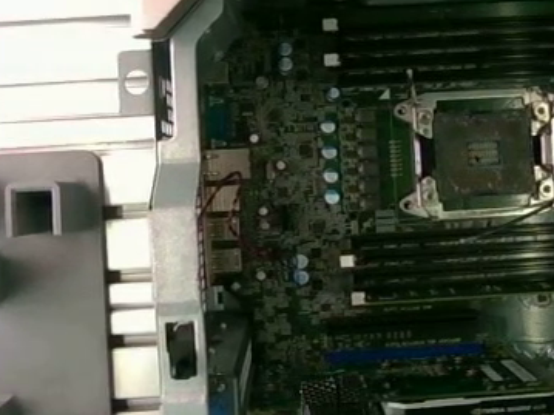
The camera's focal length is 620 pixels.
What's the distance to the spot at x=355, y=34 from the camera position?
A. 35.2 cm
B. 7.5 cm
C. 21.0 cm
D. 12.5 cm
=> A
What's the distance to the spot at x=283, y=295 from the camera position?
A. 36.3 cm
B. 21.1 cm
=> A
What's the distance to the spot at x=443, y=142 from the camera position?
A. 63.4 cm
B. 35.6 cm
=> B
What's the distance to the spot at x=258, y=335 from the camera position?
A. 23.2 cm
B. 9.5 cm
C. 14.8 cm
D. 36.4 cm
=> D
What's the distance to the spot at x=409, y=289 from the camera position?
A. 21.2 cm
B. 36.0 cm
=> B
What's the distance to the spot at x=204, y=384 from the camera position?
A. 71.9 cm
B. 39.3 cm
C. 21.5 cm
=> C
